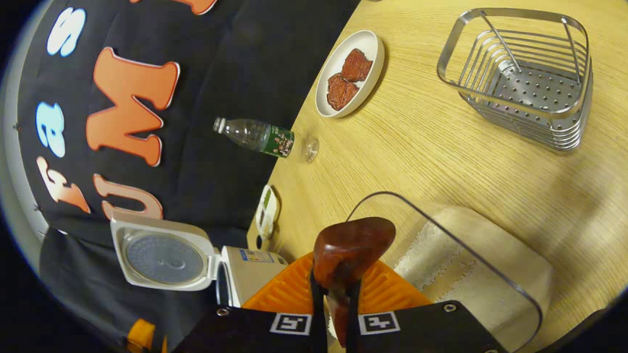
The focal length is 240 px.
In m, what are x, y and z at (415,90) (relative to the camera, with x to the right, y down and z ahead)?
(0.136, -0.128, 0.269)

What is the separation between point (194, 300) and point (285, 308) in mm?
1156

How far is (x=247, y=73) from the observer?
562 millimetres

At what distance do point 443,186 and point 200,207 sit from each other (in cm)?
81.0

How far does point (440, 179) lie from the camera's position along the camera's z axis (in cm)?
22.4

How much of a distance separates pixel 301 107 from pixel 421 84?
1.509ft

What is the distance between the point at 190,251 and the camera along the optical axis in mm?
432

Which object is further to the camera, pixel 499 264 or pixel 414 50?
pixel 414 50

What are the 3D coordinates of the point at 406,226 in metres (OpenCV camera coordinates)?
(0.105, 0.069, 0.248)

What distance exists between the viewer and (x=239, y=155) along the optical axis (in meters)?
0.720

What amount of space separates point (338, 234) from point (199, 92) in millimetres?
640

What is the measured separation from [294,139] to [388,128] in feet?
0.689

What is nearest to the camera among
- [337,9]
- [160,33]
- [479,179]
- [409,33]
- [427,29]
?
[479,179]

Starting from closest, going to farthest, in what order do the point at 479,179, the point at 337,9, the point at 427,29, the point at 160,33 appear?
the point at 479,179, the point at 427,29, the point at 160,33, the point at 337,9

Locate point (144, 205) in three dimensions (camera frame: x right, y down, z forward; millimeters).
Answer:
(-662, 151, 726)

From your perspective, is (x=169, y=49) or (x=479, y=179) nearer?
(x=479, y=179)

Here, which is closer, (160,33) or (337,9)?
(160,33)

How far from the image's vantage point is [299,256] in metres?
0.486

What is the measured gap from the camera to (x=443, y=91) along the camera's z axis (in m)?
0.228

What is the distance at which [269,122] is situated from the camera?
2.220 ft

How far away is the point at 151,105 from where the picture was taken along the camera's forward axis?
0.528 metres

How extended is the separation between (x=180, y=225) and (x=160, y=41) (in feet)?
1.748

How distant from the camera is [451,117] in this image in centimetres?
21.8
